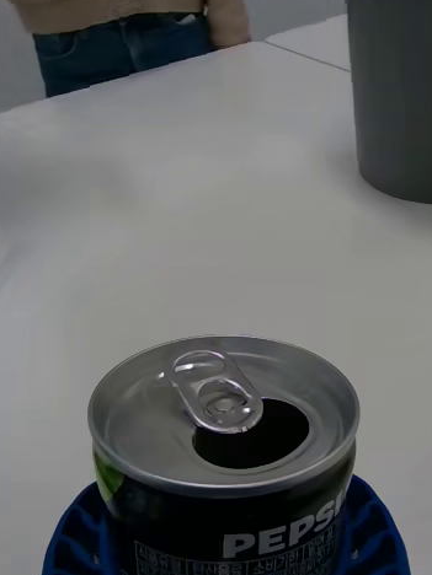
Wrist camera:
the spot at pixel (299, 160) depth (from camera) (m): 0.50
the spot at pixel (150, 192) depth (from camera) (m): 0.49
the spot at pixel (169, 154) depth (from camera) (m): 0.56
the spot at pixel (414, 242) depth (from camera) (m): 0.36
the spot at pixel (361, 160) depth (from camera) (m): 0.43
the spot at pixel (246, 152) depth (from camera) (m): 0.53
